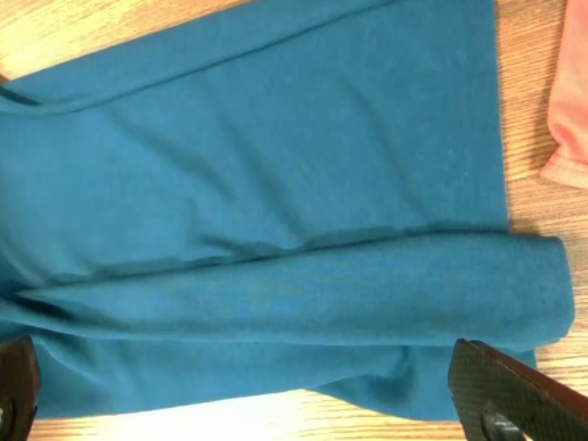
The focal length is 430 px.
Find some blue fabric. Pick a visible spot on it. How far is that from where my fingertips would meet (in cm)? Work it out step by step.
Where the fingertips would meet: pixel (252, 359), depth ≈ 9.5 cm
Blue fabric: pixel (205, 207), depth ≈ 34.4 cm
Ahead = object depth - fingertip depth = 34.4 - 9.5 = 24.9 cm
Right of the fingertips ≈ -3.7 cm
Down from the fingertips ≈ -3.0 cm
Distance = √(ahead² + right² + down²) = √(24.9² + (-3.7)² + (-3.0)²) = 25.4 cm
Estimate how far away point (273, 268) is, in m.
0.32
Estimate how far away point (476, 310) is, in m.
0.27
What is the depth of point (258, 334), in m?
0.33
